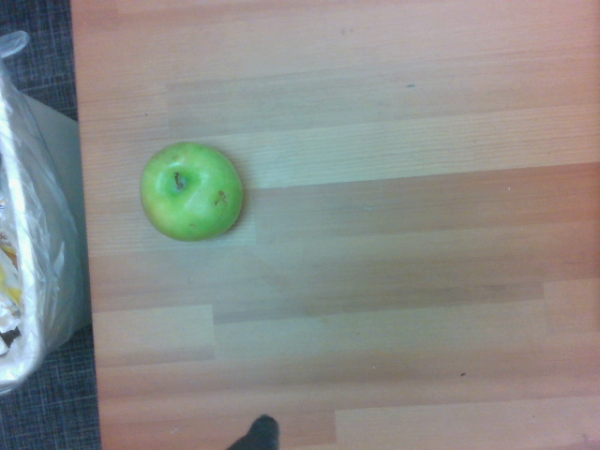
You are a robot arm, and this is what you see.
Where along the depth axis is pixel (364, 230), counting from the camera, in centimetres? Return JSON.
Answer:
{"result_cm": 39.9}
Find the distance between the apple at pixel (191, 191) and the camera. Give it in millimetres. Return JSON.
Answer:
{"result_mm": 361}
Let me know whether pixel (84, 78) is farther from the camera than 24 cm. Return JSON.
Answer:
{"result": true}
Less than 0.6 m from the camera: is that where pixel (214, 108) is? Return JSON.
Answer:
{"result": true}
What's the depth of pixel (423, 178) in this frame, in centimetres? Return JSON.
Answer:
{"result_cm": 39.9}
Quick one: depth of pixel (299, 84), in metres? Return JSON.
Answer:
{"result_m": 0.403}
